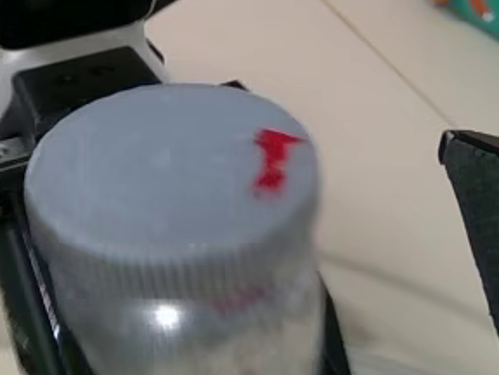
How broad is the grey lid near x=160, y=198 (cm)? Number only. 4.6
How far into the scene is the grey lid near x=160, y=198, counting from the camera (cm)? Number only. 10.4
